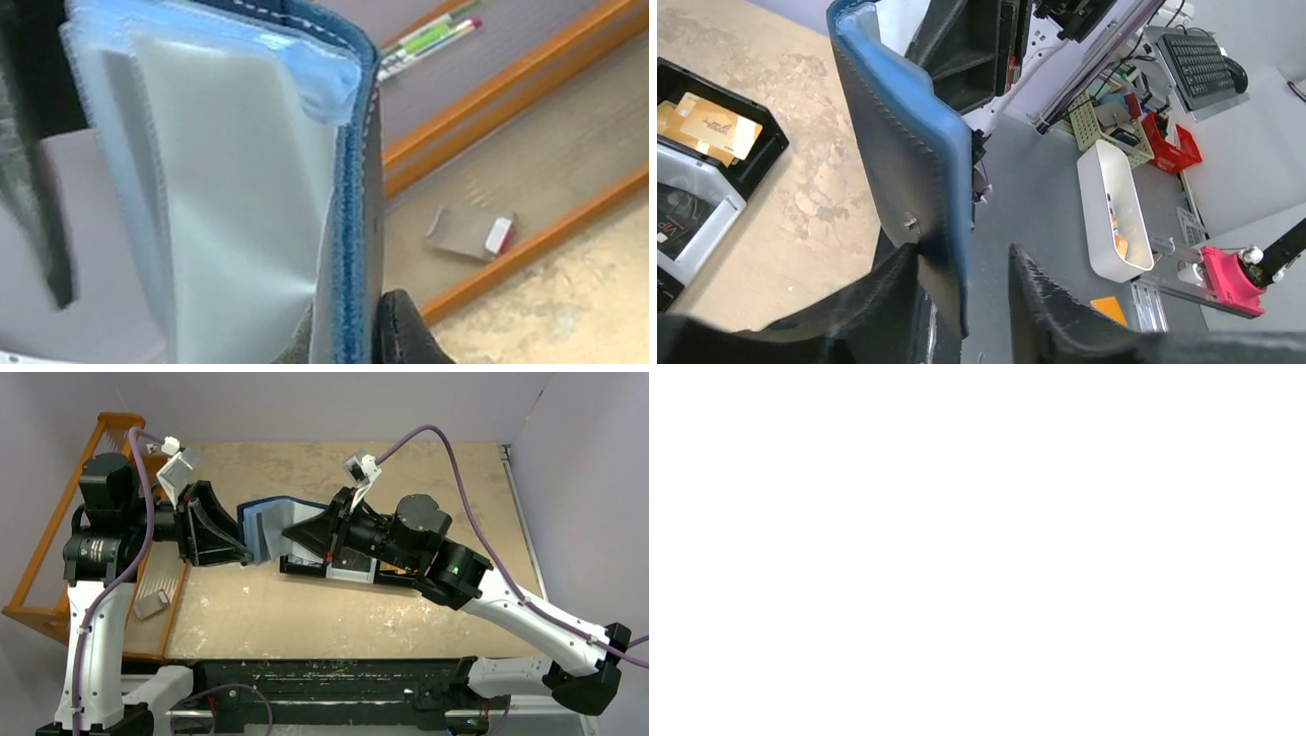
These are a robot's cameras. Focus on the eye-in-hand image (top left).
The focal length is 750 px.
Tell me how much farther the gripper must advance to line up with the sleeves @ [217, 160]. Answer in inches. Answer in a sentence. The forward distance from the fingertips along the approach axis to the sleeves @ [217, 160] is 0.5 inches.
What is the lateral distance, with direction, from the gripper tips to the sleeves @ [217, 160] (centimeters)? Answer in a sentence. To line the gripper up with the sleeves @ [217, 160], it needs to move 2.7 centimeters to the left.
